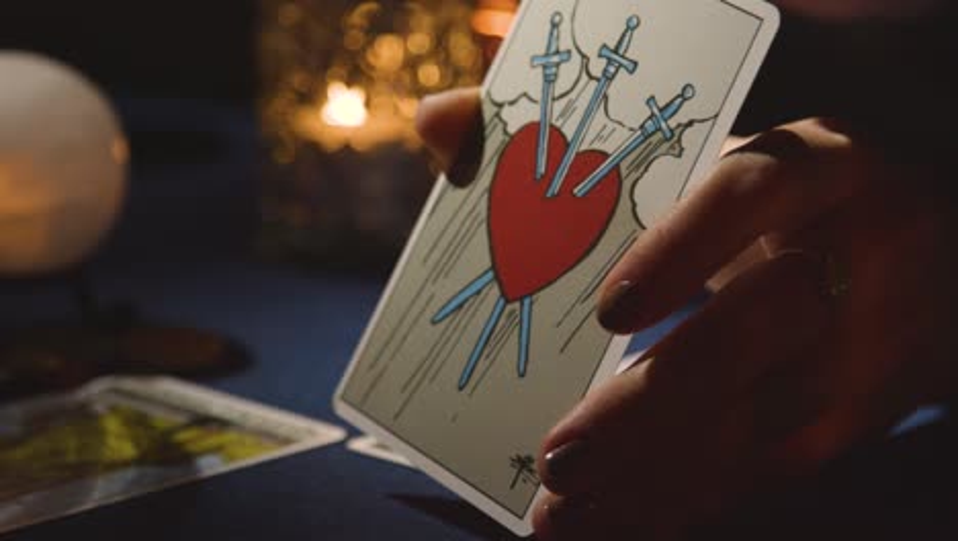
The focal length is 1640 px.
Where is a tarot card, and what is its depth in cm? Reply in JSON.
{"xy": [375, 449], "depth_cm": 35.9}
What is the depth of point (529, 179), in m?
0.330
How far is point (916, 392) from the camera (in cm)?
36.0
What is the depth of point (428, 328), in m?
0.338
